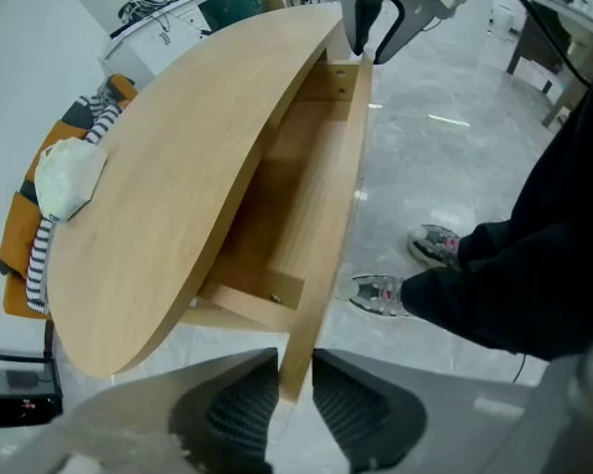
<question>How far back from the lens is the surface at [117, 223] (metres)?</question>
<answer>It's about 0.138 metres away.</answer>
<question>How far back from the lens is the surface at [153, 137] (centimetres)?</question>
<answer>It's about 18.0 centimetres away.</answer>
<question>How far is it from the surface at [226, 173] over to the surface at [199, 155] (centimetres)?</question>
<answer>Roughly 4.2 centimetres.</answer>
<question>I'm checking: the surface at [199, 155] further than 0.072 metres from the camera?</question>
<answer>Yep.</answer>
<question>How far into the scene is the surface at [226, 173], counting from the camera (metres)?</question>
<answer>0.119 metres.</answer>
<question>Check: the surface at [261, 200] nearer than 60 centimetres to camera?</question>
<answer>Yep.</answer>
